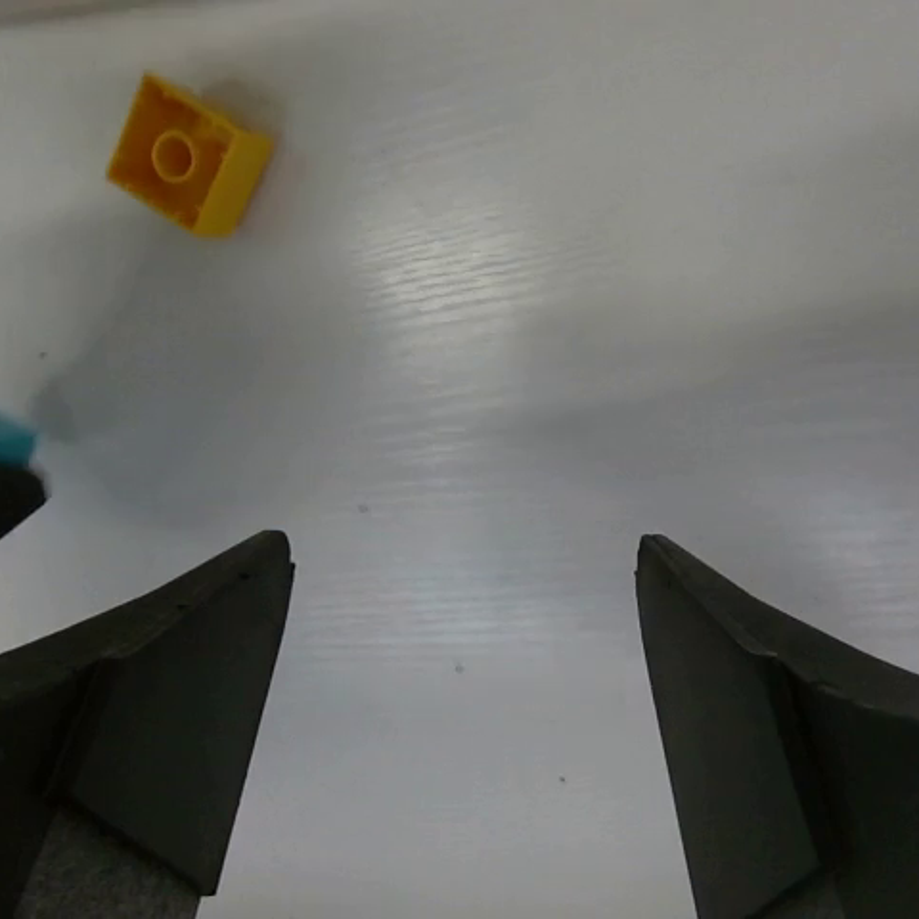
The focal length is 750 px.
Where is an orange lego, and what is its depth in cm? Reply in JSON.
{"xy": [180, 157], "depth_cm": 20.6}
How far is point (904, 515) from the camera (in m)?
0.207
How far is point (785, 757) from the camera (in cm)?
7.4
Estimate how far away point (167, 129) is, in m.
0.204
